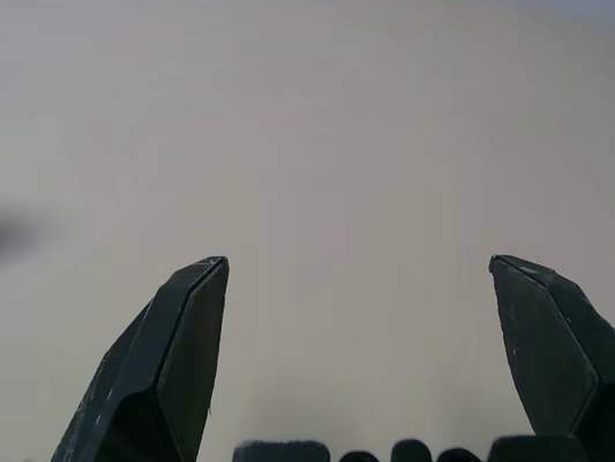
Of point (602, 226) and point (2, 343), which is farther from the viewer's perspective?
point (602, 226)

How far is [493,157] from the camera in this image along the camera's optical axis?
0.377 meters

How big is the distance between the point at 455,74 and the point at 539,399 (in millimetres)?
478

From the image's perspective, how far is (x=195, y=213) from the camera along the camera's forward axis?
0.274m

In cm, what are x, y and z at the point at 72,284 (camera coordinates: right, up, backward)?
(-11.4, -2.6, -22.4)

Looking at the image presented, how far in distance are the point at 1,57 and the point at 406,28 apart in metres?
0.454

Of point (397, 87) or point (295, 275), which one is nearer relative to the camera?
point (295, 275)

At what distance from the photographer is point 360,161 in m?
0.343

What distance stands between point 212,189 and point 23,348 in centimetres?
13.8

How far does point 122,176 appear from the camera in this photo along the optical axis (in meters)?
0.291

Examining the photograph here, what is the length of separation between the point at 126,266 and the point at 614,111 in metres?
0.526

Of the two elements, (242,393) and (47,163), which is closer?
(242,393)

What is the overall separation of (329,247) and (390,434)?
0.113 metres

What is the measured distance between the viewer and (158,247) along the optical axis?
0.817 ft

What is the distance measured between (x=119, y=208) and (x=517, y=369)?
23.3cm

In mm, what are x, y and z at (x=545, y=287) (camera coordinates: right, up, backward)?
(51, -12, -95)

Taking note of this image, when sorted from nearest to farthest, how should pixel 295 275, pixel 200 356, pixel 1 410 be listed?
pixel 200 356, pixel 1 410, pixel 295 275

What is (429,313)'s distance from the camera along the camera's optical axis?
238mm

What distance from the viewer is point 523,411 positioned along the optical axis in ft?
0.662

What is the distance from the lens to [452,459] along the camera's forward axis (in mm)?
61

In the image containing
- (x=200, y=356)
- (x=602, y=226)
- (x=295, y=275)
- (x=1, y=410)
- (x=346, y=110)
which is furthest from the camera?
(x=346, y=110)

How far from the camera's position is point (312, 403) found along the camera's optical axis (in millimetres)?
192

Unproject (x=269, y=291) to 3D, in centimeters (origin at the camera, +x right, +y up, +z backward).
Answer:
(-2.0, -3.2, -23.6)
